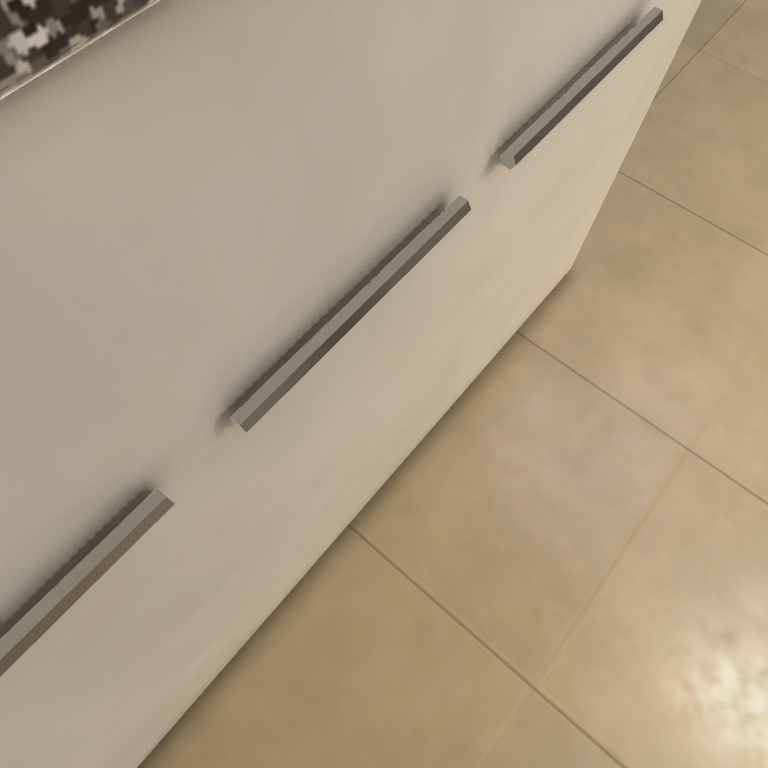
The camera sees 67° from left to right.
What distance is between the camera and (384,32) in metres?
0.27

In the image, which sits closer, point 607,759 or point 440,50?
point 440,50

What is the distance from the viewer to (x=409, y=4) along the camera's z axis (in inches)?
10.87

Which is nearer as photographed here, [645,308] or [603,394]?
[603,394]

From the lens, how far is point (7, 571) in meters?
0.30

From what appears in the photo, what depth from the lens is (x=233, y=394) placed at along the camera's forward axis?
375 mm

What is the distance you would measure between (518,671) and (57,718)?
25.86 inches

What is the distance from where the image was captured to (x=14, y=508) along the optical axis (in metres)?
0.27

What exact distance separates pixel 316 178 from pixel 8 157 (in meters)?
0.16

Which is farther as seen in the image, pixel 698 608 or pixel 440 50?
pixel 698 608

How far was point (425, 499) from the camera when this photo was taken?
1.01 metres

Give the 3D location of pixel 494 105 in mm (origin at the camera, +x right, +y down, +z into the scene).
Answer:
(80, -203, 421)

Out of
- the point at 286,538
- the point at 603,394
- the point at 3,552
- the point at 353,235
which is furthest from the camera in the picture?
the point at 603,394

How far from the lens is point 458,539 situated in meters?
0.98

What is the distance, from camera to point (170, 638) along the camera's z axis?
58.6 centimetres

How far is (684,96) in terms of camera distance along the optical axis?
1427 millimetres

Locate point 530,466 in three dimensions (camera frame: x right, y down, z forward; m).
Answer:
(0.262, 0.147, 1.032)

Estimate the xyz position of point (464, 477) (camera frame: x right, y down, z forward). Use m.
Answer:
(0.143, 0.166, 1.024)

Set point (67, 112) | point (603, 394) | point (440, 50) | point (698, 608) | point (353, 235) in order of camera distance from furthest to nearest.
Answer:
point (603, 394) > point (698, 608) > point (353, 235) > point (440, 50) > point (67, 112)

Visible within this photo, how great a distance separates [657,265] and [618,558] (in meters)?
0.62

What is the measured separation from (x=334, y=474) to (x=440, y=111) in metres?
0.45

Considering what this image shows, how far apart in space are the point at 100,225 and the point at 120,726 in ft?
2.09

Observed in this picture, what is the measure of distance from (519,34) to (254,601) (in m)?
0.71
